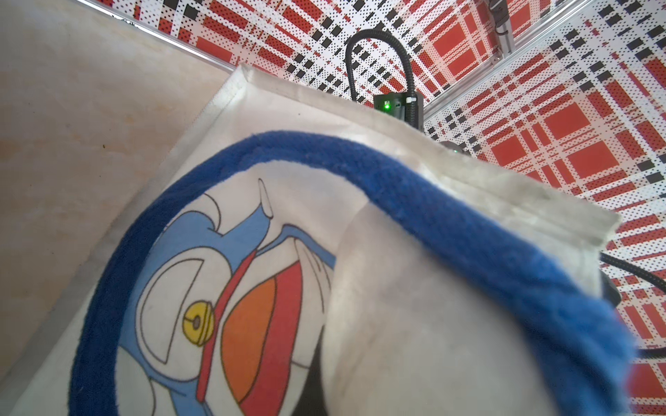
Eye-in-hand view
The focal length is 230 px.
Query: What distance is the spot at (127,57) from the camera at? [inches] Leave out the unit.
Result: 13.9
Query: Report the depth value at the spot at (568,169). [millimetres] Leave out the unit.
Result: 637
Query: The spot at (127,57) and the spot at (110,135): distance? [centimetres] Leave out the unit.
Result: 14.3
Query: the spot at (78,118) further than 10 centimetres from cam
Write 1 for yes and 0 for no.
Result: 1
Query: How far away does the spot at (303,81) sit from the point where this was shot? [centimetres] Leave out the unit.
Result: 64.7
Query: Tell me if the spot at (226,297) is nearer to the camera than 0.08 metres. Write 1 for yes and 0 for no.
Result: 0
